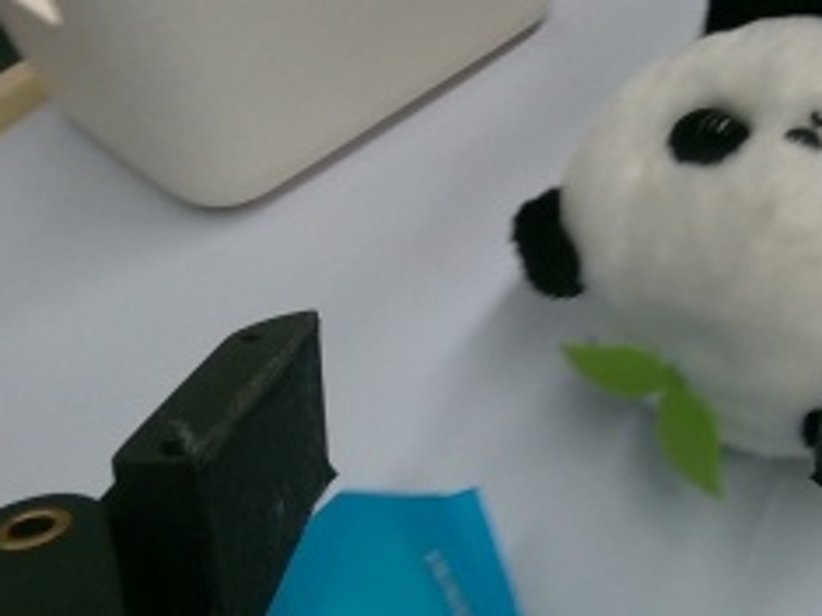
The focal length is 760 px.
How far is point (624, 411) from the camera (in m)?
0.262
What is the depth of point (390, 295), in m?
0.303
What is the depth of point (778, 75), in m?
0.183
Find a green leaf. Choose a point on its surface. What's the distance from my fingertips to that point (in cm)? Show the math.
Where the fingertips would meet: pixel (572, 358), depth ≈ 11.4 cm
Green leaf: pixel (690, 439), depth ≈ 21.8 cm
Ahead = object depth - fingertip depth = 21.8 - 11.4 = 10.4 cm
Right of the fingertips ≈ 4.3 cm
Down from the fingertips ≈ 3.0 cm
Straight-line distance = sqrt(ahead^2 + right^2 + down^2) = sqrt(10.4^2 + 4.3^2 + 3.0^2) = 11.6 cm
